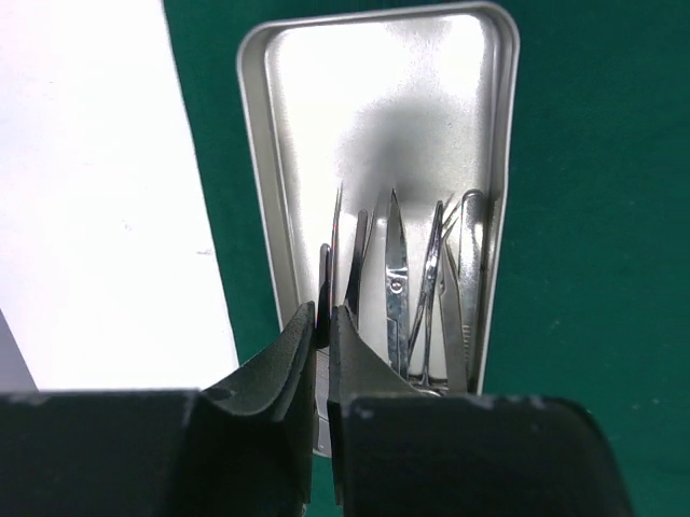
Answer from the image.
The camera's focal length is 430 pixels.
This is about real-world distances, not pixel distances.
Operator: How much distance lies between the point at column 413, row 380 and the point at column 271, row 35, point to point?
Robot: 169 mm
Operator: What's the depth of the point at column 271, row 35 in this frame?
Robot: 157 mm
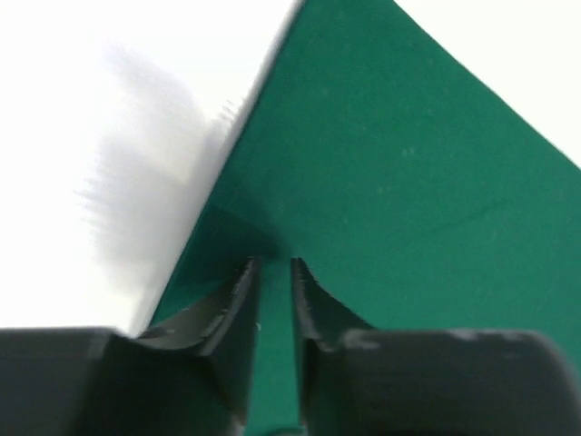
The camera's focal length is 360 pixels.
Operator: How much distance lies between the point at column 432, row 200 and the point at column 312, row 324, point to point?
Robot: 122 mm
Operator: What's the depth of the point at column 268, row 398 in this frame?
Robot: 197 mm
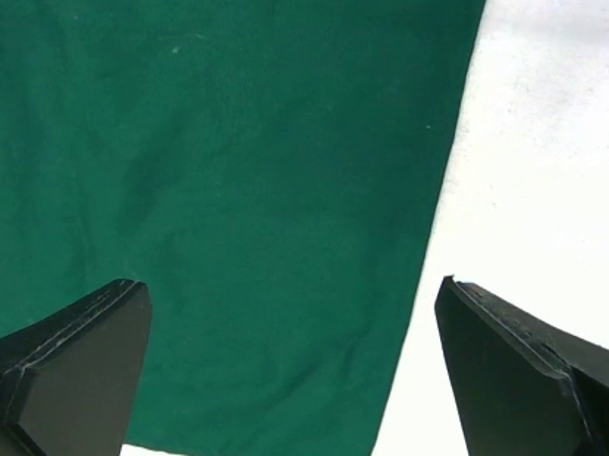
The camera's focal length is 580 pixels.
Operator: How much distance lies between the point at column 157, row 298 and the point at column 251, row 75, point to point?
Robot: 147 mm
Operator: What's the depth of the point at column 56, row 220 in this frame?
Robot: 315 mm
